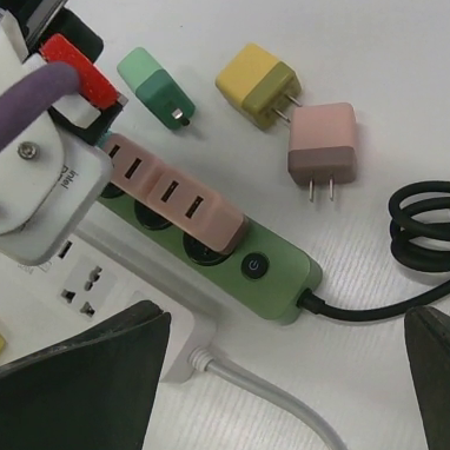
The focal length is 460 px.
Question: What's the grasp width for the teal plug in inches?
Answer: 1.0 inches

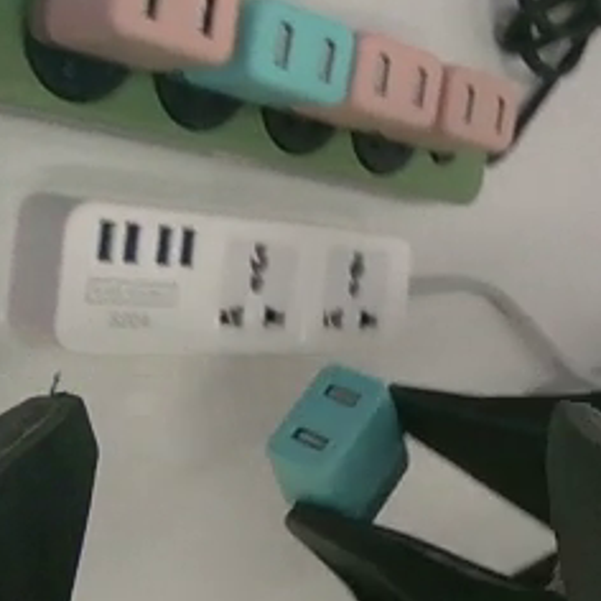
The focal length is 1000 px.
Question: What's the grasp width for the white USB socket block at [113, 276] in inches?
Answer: 1.9 inches

